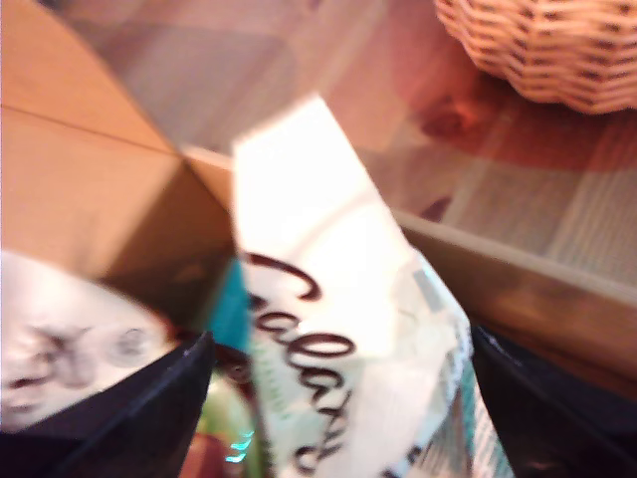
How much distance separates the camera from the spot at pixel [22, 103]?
21.1 centimetres
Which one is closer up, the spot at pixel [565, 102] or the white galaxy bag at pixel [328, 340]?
the white galaxy bag at pixel [328, 340]
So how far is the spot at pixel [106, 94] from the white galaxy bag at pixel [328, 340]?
12.1 centimetres
